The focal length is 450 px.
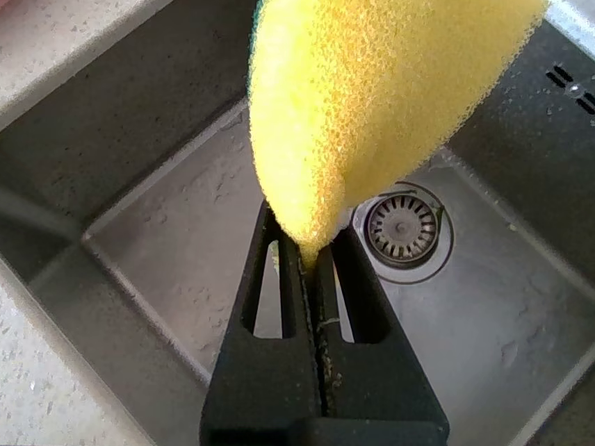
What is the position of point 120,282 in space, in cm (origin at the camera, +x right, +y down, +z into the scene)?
(-18.9, 6.3, 46.3)

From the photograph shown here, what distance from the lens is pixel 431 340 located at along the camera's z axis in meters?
0.503

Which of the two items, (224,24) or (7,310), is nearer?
(7,310)

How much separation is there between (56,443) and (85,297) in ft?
0.717

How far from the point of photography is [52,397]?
241 millimetres

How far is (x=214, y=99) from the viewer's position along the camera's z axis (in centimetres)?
48.5

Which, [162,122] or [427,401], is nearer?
[427,401]

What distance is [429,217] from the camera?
0.542 m

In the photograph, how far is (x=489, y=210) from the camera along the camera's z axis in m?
0.546

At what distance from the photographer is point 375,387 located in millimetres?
76

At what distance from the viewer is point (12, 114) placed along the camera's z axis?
29.0cm

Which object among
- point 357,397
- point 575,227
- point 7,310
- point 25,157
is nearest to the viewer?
point 357,397

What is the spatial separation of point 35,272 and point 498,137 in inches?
19.13

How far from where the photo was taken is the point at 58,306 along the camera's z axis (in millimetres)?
412

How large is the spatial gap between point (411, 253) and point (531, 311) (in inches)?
5.72

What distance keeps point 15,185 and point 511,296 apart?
0.513m

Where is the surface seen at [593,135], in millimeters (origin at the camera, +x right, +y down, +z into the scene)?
(250, -74, 399)

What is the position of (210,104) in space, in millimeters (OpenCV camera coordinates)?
(-97, -131, 488)

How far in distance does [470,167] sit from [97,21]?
16.68 inches

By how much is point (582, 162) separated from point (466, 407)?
10.60 inches

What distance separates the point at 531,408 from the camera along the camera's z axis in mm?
493

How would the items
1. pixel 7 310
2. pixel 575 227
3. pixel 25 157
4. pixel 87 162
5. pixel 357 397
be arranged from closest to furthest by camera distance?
pixel 357 397 → pixel 7 310 → pixel 25 157 → pixel 87 162 → pixel 575 227
